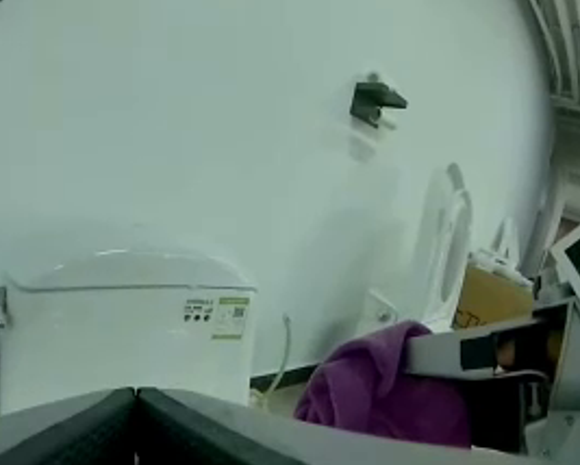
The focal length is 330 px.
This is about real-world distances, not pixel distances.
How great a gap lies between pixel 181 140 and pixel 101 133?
190 millimetres

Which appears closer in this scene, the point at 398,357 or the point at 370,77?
the point at 398,357

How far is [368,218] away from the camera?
1352mm

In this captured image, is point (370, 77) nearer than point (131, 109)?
No

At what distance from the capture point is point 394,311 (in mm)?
1157

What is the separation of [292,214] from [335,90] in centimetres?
39.7

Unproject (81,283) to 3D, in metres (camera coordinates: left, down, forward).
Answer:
(0.234, 0.063, 0.325)

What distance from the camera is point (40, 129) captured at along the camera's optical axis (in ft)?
1.567

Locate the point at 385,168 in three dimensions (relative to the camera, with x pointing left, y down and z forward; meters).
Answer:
(-0.368, -0.237, 1.340)

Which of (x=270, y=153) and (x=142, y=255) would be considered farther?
(x=270, y=153)

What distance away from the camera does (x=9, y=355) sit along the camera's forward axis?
269mm

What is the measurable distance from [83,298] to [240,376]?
307mm

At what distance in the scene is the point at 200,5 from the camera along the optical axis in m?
0.646

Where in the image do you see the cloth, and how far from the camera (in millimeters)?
(392, 385), 243 millimeters

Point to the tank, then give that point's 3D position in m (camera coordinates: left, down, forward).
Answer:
(129, 333), at (0.201, 0.138, 0.388)

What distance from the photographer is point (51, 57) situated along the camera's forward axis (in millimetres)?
455

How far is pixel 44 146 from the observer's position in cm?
49.3

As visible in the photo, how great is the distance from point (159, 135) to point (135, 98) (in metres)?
0.098

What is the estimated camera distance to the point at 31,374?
0.945ft
